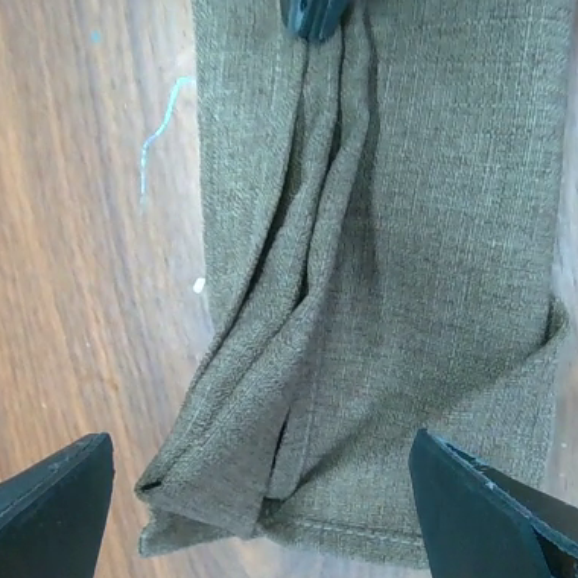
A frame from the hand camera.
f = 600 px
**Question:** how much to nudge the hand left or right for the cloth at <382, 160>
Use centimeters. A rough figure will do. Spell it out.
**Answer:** four centimetres right

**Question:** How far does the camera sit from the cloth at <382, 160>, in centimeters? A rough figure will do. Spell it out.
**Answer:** eighteen centimetres

